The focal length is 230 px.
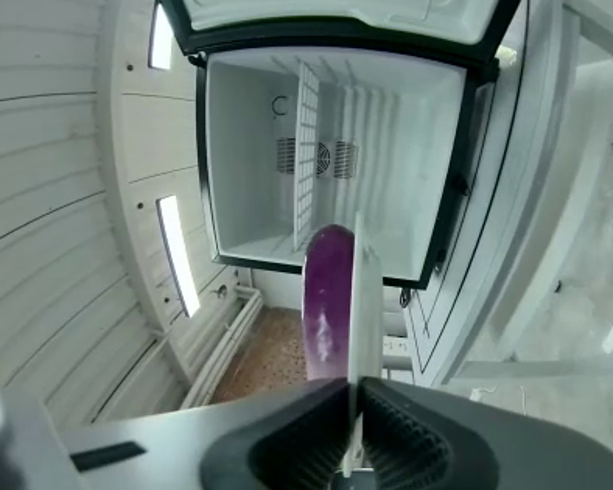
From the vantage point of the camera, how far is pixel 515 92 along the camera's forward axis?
213 millimetres

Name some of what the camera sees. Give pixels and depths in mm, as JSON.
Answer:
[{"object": "eggplant", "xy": [327, 285], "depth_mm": 149}]

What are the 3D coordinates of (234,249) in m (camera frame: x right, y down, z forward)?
(-0.161, 0.009, 0.530)

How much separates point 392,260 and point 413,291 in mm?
214

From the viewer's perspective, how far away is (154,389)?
2.284 meters

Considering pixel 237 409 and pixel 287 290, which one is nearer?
pixel 237 409

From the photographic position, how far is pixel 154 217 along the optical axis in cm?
229.9

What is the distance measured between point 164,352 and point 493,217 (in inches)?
123.66

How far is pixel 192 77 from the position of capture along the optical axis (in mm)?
2351

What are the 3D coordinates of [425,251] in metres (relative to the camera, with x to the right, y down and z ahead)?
(0.224, 0.009, 0.407)

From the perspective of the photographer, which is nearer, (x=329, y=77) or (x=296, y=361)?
(x=329, y=77)

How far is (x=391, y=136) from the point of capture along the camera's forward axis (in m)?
0.531

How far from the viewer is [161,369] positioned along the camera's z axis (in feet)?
7.934

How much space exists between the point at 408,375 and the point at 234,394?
2.289 metres

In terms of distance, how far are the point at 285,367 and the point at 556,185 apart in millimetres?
3520

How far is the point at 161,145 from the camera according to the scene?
7.294 feet

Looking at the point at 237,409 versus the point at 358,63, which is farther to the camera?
the point at 358,63

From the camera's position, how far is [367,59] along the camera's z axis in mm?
322
